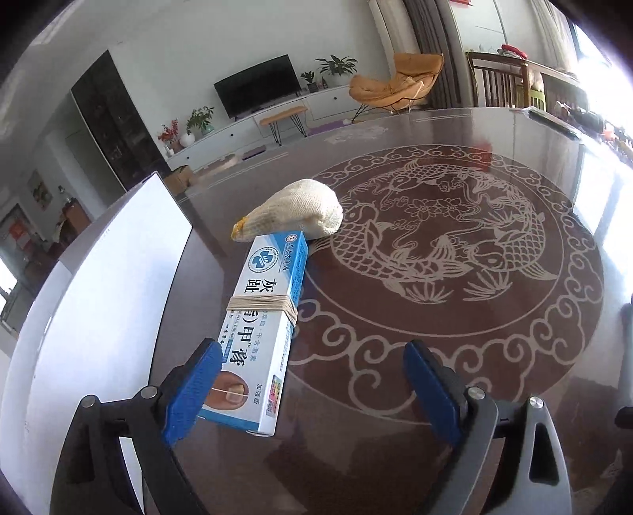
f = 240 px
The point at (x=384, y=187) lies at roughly 26.5 cm from the camera.
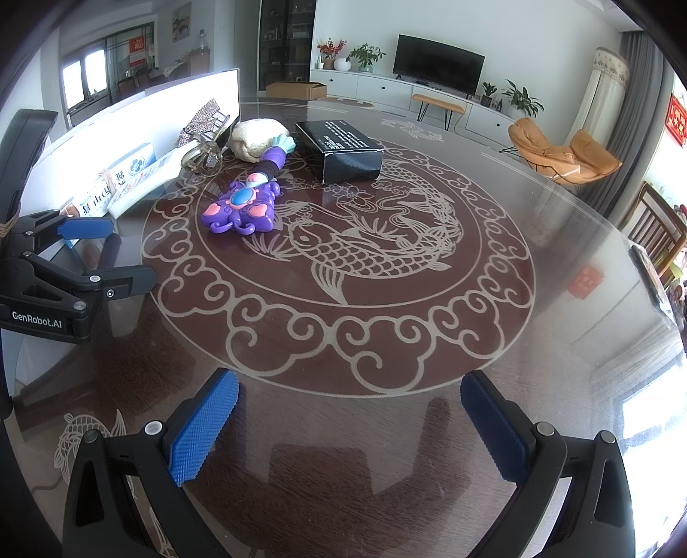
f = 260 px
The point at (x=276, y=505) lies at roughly 8.1 cm from the camera.
